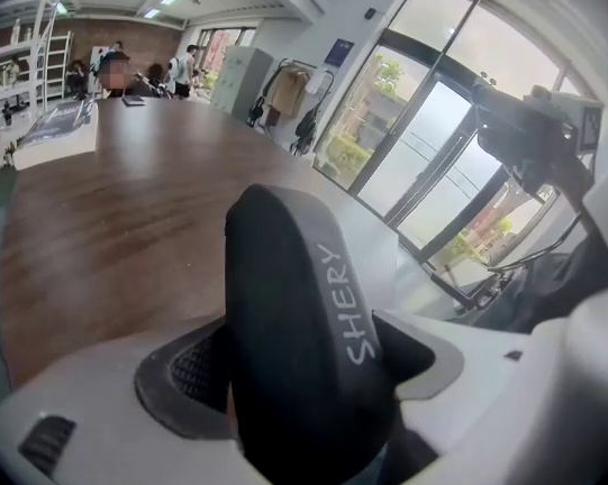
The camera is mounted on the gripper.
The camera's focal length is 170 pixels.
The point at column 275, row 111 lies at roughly 226cm from the camera.
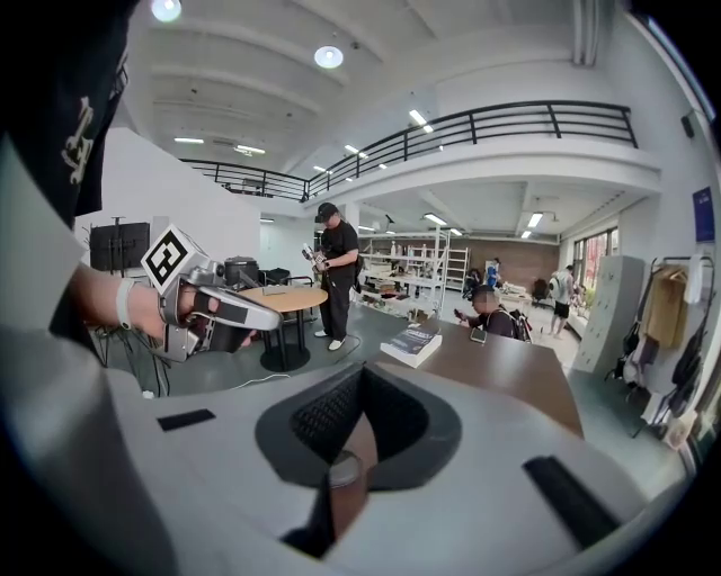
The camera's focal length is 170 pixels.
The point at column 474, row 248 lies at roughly 565cm from the camera.
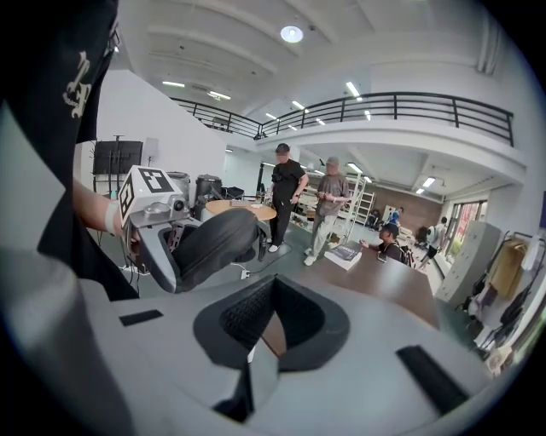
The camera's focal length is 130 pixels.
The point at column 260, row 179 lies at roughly 696cm from the camera.
